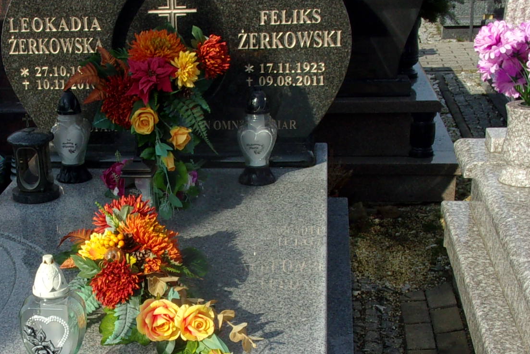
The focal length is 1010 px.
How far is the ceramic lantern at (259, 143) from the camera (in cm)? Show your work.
Edge pixels: (258, 87), (258, 185)
True span ≈ 35.8 cm
Apparent span = 185 - 87 = 98 px
Distance = focal length × true span / apparent span = 1010 × 35.8 / 98 = 369.0 cm
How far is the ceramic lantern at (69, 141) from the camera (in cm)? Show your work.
Edge pixels: (69, 88), (70, 183)
True span ≈ 34.7 cm
Apparent span = √((70 - 69)² + (183 - 88)²) = 95 px
Distance = focal length × true span / apparent span = 1010 × 34.7 / 95 = 368.9 cm
